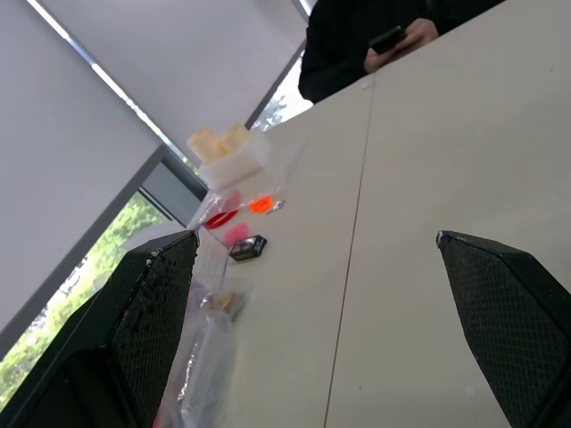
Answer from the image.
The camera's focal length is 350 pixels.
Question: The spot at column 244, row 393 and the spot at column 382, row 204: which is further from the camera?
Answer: spot at column 382, row 204

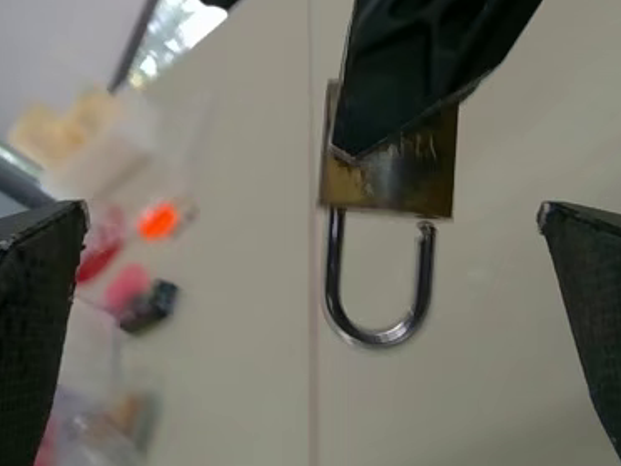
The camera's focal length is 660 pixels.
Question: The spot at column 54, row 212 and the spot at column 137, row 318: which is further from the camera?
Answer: spot at column 137, row 318

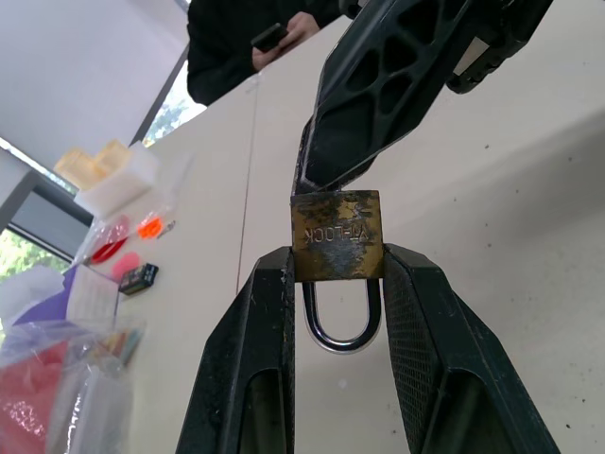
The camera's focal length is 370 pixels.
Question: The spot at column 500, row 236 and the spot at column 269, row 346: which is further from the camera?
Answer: spot at column 500, row 236

